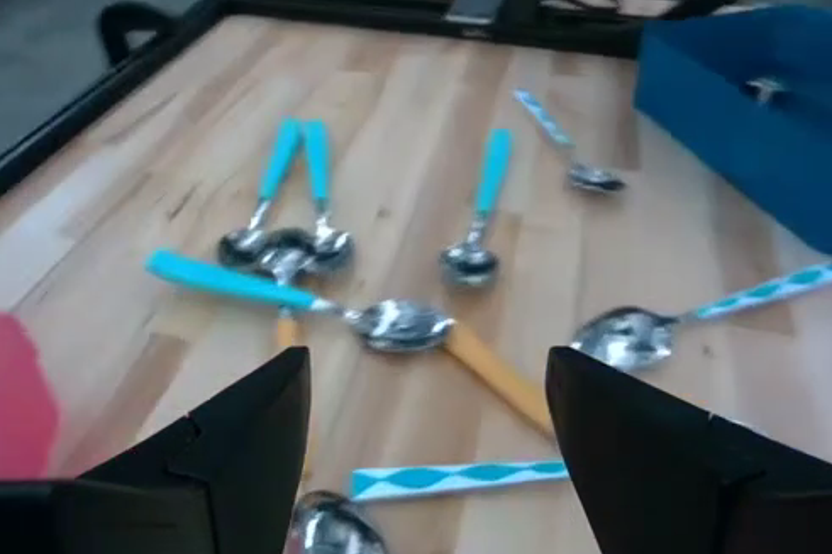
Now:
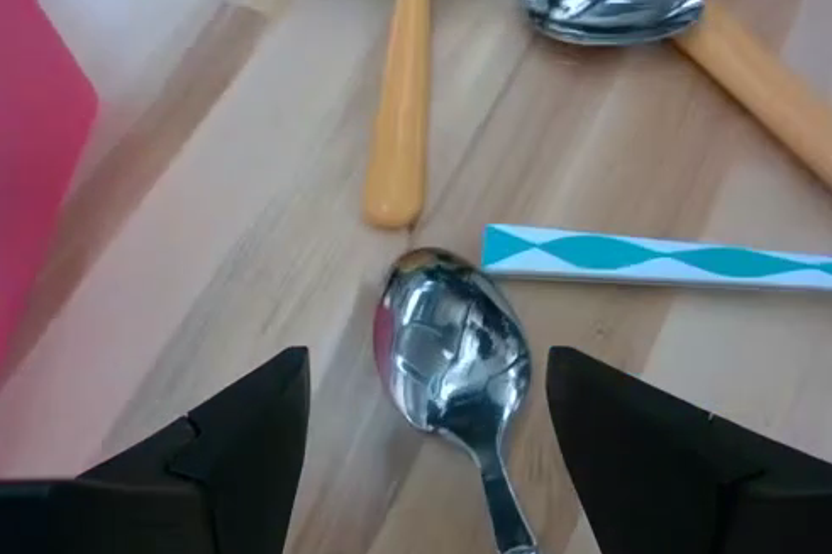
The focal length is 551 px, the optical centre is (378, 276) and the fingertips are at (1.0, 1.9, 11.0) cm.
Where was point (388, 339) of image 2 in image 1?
out of view
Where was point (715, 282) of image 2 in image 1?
[479, 486]
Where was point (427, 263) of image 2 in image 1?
[317, 501]
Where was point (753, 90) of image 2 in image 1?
[485, 370]
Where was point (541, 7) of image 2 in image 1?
[364, 330]
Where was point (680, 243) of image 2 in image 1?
[459, 466]
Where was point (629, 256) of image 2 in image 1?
[433, 478]
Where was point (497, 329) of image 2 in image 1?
[367, 539]
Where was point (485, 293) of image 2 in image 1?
[356, 515]
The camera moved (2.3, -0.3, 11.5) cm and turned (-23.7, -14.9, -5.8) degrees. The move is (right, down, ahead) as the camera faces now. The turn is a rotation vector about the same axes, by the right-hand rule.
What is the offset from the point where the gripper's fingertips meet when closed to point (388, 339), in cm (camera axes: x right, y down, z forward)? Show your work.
Same point in image 1: out of view, so can't triangulate
Depth by eye ≈ 15.6 cm
Right of the camera = (x − centre x) × depth / focal length = (388 − 378) × 15.6 / 551 = 0.3 cm
Down from the camera = (y − centre y) × depth / focal length = (339 − 276) × 15.6 / 551 = 1.8 cm
From the fingertips = (right, down, depth) − fingertips = (0.3, 1.8, 15.6) − (1.0, 1.9, 11.0) = (-0.7, -0.1, 4.6) cm
Between the fingers? no
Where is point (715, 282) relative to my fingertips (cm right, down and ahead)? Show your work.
Same point in image 1: (479, 486)
Lens distortion: small
With the camera's turn undone = (479, 486) rotated by (23.7, 14.9, 5.8) degrees = (615, 271)
Shift in x = 615 − 715 = -100 px
Pixels from centre = 615 − 378 = 237 px
Depth = (focal length × move right − pixels from centre × move ahead) / shift = (551 × 2.3 − 237 × 11.5) / (-100) = (1267.3 − 2725.5) / (-100) = -1458.2 / (-100) = 14.6 cm
Right of the camera ≈ 9.1 cm
Down from the camera ≈ 0.2 cm
From the fingertips = (right, down, depth) − fingertips = (9.1, 0.2, 14.6) − (1.0, 1.9, 11.0) = (8.1, -1.7, 3.6) cm
Between the fingers? no
